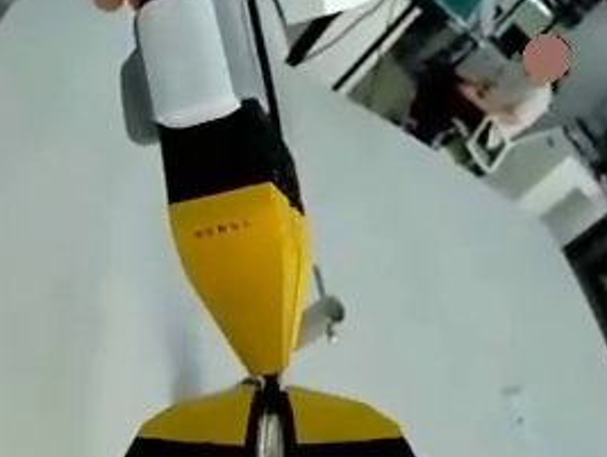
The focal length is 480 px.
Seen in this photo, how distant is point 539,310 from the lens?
2.355 ft

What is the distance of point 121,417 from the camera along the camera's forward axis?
0.737 ft

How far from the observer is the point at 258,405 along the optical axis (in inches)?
4.26

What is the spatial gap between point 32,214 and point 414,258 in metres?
0.40

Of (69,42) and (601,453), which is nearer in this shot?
(69,42)

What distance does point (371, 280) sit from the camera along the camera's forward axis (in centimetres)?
44.9

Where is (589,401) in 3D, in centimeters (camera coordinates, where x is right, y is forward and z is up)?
(48.2, 66.6, -29.7)

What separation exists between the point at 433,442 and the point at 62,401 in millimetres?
294

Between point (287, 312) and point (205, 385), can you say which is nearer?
point (287, 312)

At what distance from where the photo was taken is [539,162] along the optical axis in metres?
3.27

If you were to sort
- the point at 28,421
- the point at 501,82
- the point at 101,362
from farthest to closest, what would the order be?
the point at 501,82
the point at 101,362
the point at 28,421

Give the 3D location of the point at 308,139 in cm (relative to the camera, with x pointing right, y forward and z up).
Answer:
(0.6, 53.2, 9.9)

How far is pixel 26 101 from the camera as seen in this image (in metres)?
0.30

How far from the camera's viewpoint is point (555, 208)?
11.859 feet

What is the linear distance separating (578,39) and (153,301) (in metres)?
5.89

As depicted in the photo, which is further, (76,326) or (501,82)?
(501,82)

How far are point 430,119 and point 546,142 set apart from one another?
1.07 m

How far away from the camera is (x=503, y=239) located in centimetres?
79.2

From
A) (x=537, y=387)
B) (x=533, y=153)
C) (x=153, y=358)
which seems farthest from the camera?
(x=533, y=153)

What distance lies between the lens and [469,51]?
12.624 ft

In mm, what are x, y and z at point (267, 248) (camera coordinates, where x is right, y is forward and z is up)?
(-8, 110, -5)

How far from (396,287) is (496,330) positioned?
19.5 centimetres

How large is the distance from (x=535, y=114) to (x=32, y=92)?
9.587ft
